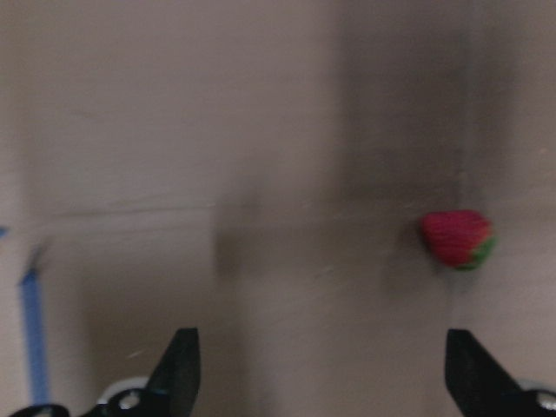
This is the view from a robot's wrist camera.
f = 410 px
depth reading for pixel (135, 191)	21.1 cm
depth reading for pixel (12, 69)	19.4 cm
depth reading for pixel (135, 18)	19.6 cm
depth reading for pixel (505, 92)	22.6 cm
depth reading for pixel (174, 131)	20.8 cm
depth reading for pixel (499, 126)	22.9 cm
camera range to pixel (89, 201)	20.9 cm
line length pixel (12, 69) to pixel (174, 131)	8.1 cm
